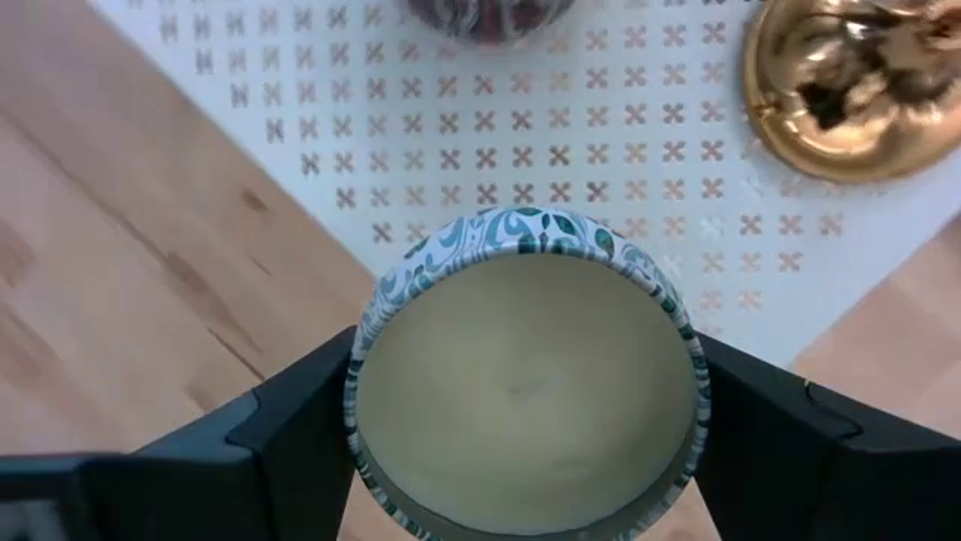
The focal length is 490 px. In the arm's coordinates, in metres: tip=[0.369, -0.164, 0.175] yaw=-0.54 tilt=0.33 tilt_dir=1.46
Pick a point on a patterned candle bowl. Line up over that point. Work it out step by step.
Patterned candle bowl: at (529, 388)
Where the gripper would land: (524, 355)
Offset right in the image ≈ 0.001 m
Offset up in the image ≈ 0.000 m
Image right, in the arm's axes = (cos(yaw), sin(yaw)) = (cos(-0.54), sin(-0.54)) = (0.858, -0.514)
Image up, in the arm's axes = (-sin(yaw), cos(yaw)) = (0.514, 0.858)
Move = offset right × image right + offset up × image up = 0.001 × (0.858, -0.514) + 0.000 × (0.514, 0.858) = (0.001, -0.001) m
Goal = tip + move = (0.369, -0.164) + (0.001, -0.001) = (0.370, -0.165) m
Length of the move = √(0.001² + (-0.001)²) = 0.001 m
Lined up before the move (within 0.02 m)? 0.001 < 0.02, so yes
